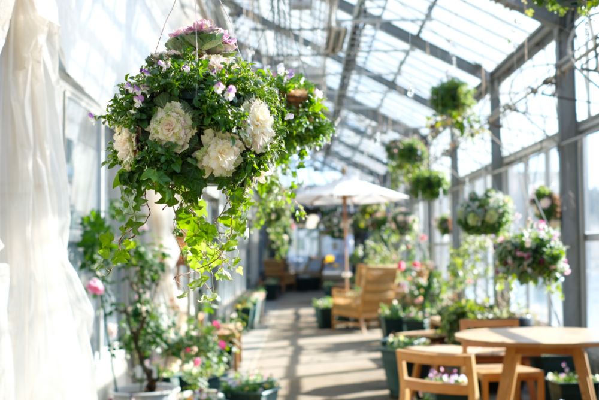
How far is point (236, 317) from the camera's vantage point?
7.20 meters

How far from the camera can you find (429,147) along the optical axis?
12.4m

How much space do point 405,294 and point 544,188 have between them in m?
4.38

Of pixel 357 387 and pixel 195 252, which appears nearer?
pixel 195 252

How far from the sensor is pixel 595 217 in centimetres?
609

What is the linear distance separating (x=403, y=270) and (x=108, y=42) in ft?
27.1

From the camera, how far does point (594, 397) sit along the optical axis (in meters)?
4.10

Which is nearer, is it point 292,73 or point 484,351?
point 292,73

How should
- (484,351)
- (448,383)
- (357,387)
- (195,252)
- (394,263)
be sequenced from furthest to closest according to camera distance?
(394,263) > (357,387) > (484,351) > (448,383) > (195,252)

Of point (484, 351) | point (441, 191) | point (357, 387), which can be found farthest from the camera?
point (441, 191)

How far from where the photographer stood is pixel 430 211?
49.3ft

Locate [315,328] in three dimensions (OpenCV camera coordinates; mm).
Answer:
(270, 2104, 11672)

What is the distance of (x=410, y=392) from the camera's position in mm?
4188

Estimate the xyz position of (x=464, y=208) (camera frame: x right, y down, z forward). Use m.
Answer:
(1.60, 0.08, 6.92)

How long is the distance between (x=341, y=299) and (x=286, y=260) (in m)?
10.4

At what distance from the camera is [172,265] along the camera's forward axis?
4.96 m

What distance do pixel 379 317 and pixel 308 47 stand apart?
380cm

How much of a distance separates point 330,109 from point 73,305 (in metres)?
12.6

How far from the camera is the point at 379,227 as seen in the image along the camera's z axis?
15.4 meters

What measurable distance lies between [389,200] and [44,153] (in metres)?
8.68

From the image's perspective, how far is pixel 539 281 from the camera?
7.14 meters

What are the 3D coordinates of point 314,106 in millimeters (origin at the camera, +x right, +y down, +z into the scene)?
(70, -428, 3254)

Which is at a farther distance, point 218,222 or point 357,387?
point 357,387
